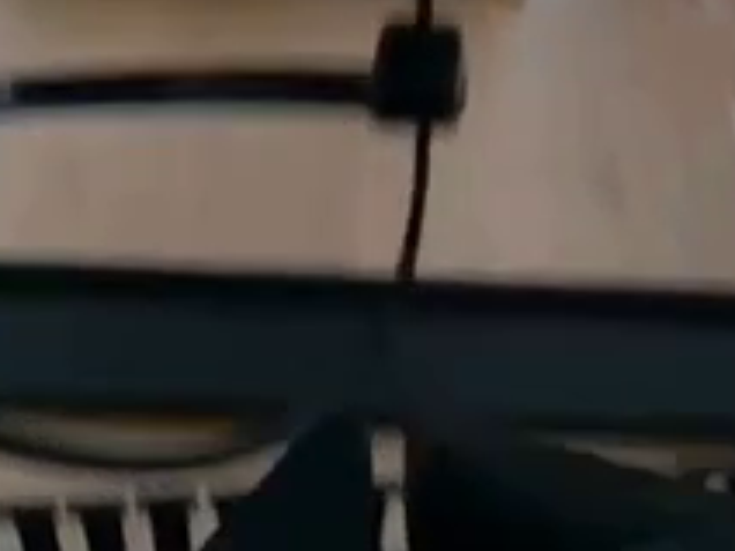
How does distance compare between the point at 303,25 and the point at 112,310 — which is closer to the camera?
the point at 112,310

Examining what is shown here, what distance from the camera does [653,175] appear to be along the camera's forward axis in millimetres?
379

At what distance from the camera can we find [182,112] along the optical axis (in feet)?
1.272

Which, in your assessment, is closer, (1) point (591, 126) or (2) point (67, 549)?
(2) point (67, 549)

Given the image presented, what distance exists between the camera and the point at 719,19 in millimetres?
449

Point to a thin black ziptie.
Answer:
(417, 77)

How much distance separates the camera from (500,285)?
33.0 centimetres

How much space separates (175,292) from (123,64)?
121mm

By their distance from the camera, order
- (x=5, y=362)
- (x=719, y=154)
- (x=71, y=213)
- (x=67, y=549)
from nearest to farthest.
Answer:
(x=67, y=549) < (x=5, y=362) < (x=71, y=213) < (x=719, y=154)

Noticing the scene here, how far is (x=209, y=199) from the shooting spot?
35.7 centimetres

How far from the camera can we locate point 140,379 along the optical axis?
11.84 inches

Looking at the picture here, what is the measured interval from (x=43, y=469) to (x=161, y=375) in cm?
4.0

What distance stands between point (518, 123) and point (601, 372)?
114 millimetres

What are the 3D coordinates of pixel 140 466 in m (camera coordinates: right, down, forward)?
(-0.058, 0.049, 0.284)

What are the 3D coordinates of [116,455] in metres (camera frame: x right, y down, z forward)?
(-0.065, 0.046, 0.285)

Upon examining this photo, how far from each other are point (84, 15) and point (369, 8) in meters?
0.110

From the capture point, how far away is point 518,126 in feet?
1.290

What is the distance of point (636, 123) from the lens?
39.9 centimetres
